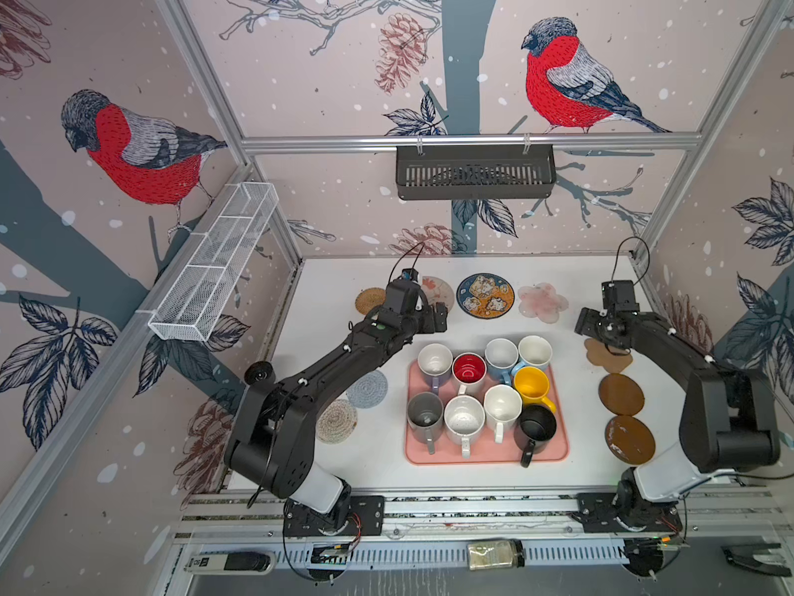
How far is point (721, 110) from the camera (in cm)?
87.0
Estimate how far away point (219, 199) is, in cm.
86.7
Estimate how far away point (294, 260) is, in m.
1.249
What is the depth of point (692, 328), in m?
1.002
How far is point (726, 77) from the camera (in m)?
0.837
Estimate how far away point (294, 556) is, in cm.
70.8
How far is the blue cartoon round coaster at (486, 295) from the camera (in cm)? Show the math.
Endpoints: (457, 295), (515, 295)
Real span ≈ 18.3 cm
Span in pixels = 515 - 457 = 58 px
Focal length ≈ 360 px
Depth = focal length · real span / span in pixels = 360 · 18.3 / 58 = 113.6 cm
